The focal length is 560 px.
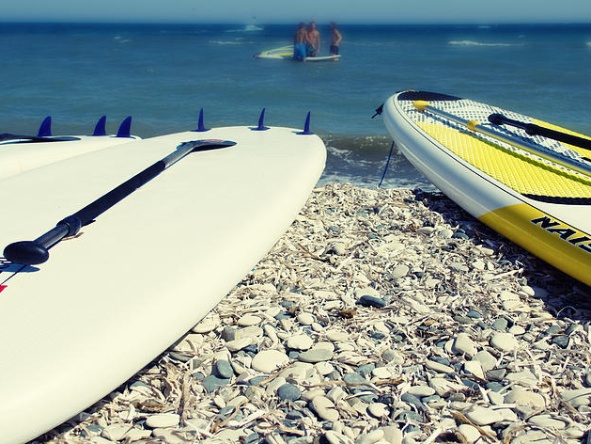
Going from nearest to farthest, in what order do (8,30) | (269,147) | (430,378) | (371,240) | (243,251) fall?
(430,378) < (243,251) < (371,240) < (269,147) < (8,30)

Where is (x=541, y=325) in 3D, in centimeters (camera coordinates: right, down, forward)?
(111, 47, 250)

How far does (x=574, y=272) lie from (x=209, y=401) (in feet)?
5.85

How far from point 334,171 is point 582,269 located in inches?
184

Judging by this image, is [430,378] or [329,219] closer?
[430,378]

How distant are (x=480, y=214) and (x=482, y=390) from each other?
5.16 feet

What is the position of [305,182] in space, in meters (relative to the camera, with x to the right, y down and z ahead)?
(0.07, -0.25, 3.57)

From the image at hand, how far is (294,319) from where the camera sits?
8.56ft

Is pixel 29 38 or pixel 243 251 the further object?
pixel 29 38

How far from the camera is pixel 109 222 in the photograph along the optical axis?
2.67 metres

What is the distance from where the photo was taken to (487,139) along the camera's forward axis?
428 cm

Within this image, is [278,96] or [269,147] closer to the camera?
[269,147]

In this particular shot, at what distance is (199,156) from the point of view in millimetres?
3955

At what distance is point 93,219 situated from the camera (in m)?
2.64

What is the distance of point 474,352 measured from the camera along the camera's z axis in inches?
90.6

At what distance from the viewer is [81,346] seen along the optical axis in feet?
5.73

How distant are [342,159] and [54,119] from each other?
6.19 m

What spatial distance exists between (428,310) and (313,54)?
20.4 metres

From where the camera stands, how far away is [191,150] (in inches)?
160

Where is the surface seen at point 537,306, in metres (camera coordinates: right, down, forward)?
(1.17, 0.41, 2.67)

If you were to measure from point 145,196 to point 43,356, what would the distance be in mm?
1477

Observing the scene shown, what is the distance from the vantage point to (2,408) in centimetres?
152

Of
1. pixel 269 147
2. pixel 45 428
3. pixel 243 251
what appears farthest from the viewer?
pixel 269 147
